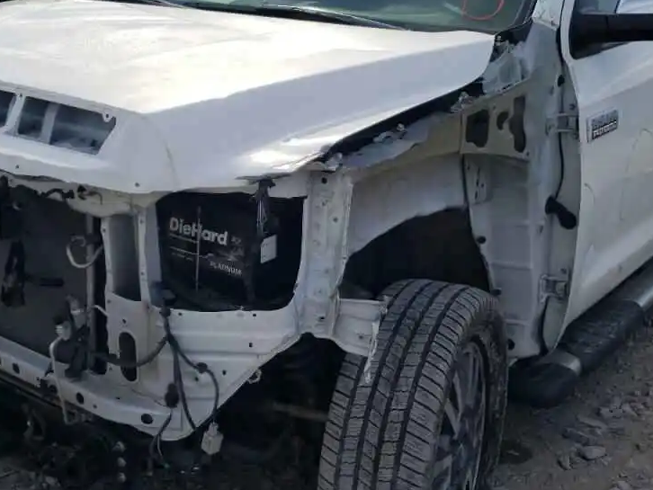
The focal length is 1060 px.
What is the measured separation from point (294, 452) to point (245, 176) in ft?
3.43

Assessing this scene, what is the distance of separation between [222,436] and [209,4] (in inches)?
62.3

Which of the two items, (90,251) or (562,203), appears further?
(562,203)

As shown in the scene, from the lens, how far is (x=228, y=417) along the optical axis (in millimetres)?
2863

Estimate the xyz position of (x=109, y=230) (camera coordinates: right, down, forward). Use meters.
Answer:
(-0.51, -0.03, 2.46)

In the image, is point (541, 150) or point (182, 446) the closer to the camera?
point (182, 446)

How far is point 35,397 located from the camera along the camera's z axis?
280 cm

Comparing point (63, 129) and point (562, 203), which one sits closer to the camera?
point (63, 129)

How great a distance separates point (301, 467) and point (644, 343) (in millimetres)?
2368

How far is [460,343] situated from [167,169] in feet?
3.33

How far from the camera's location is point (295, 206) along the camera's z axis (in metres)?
2.55

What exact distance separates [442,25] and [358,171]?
1.02m

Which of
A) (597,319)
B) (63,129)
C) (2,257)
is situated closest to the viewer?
(63,129)

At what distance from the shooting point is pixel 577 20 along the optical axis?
3.31 metres

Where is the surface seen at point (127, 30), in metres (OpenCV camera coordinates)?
(-0.58, -0.63, 3.06)

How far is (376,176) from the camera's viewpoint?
108 inches

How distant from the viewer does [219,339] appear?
96.3 inches

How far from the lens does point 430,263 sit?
3.32m

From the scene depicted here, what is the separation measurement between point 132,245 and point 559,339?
1721 mm

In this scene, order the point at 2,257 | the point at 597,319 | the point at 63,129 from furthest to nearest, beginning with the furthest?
the point at 597,319 > the point at 2,257 > the point at 63,129

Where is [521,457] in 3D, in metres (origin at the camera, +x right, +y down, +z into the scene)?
(0.69, 0.76, 3.83)

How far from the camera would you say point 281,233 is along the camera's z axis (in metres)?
2.56

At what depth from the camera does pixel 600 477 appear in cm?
372
